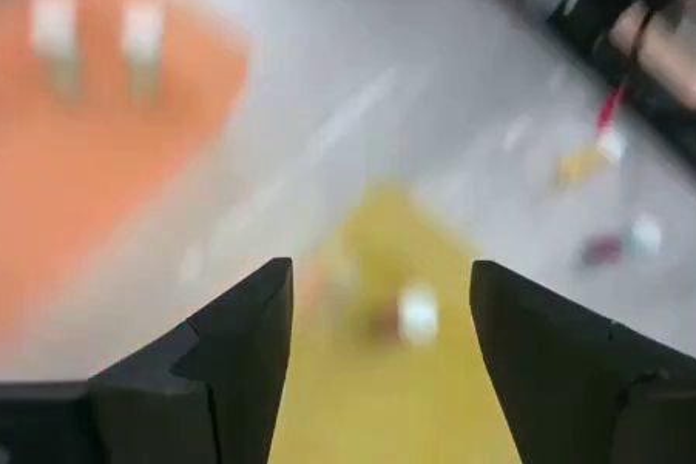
Operator: How far is the bottle at 417,315 from where the fingertips are in metres? No need to be exact. Reply in plain English.
Robot: The bottle at 417,315 is 0.23 meters away.
